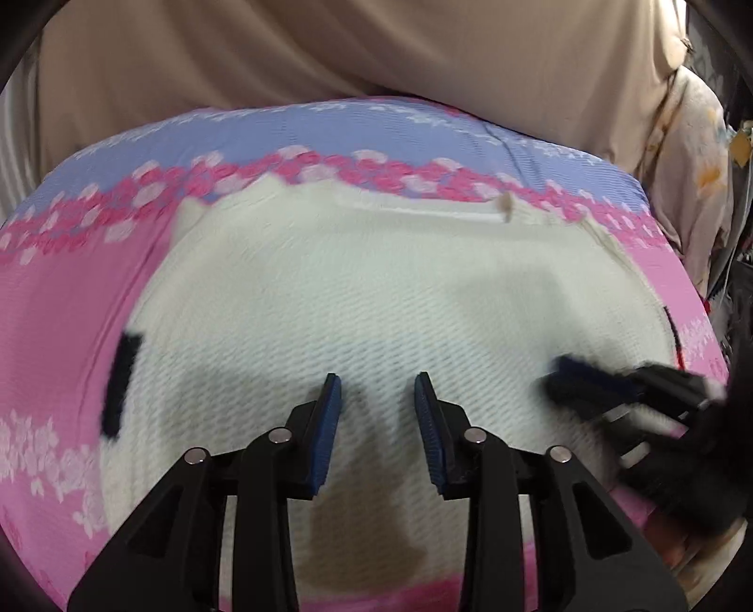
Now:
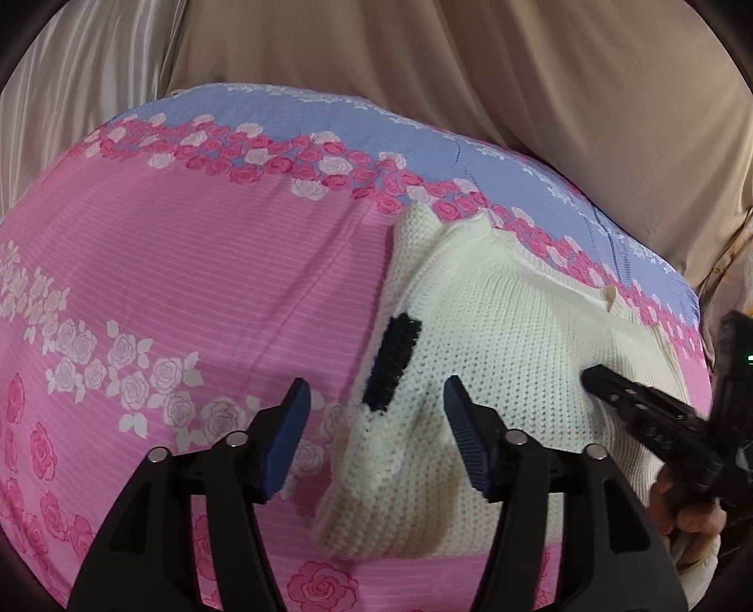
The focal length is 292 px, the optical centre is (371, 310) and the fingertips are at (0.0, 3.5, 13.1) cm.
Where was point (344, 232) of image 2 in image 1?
[139, 262]
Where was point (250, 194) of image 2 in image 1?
[79, 258]
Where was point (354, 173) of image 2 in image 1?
[163, 193]
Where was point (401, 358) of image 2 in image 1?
[120, 382]
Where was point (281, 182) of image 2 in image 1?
[101, 235]
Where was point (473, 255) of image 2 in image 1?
[239, 230]
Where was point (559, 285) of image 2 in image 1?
[418, 215]
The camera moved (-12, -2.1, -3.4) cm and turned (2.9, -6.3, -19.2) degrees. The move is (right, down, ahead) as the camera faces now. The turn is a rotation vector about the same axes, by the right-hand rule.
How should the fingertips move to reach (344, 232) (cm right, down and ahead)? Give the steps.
Same point in image 1: (139, 262)
Lens distortion: too large to triangulate
Depth ~ 23.0 cm
Right of the camera ~ -2.2 cm
Down from the camera ~ -6.3 cm
Offset = (right, down, depth) - fingertips = (-2.2, -6.3, 23.0) - (0.0, 3.5, 13.1) = (-2.2, -9.8, 9.9) cm
Between the fingers? no
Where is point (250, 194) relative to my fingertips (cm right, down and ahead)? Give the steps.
Same point in image 1: (79, 258)
Lens distortion: too large to triangulate
Depth ~ 22.9 cm
Right of the camera ~ -10.8 cm
Down from the camera ~ -10.4 cm
Offset = (right, down, depth) - fingertips = (-10.8, -10.4, 22.9) - (0.0, 3.5, 13.1) = (-10.8, -13.9, 9.8) cm
Between the fingers? no
